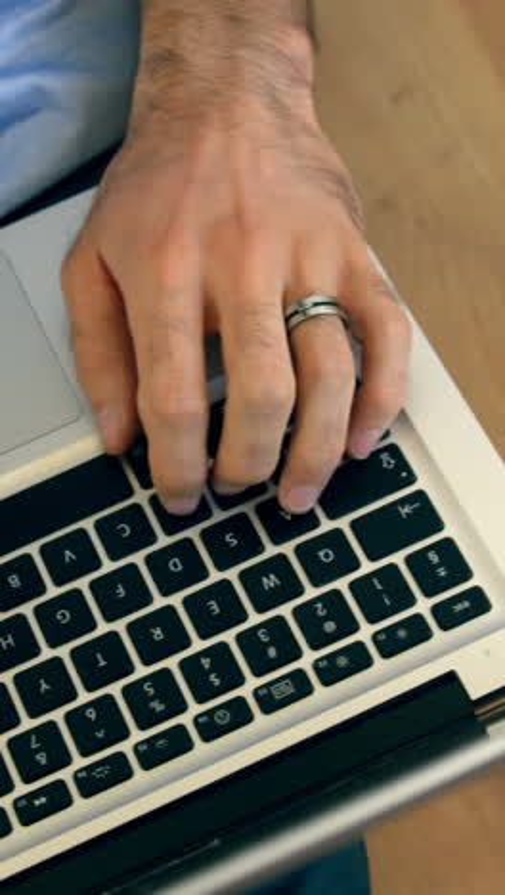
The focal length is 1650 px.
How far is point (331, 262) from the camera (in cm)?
57.9
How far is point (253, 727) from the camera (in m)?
0.559
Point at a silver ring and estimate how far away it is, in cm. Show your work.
Location: (314, 310)
Edges: (285, 314), (343, 308)
Span in the image = sqrt((343 - 285)^2 + (314 - 308)^2) = 58 px
Actual span ≈ 2.0 cm
Distance from the camera = focal length * actual span / span in the image = 1650 * 2.0 / 58 = 56.9 cm
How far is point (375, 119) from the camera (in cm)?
73.4
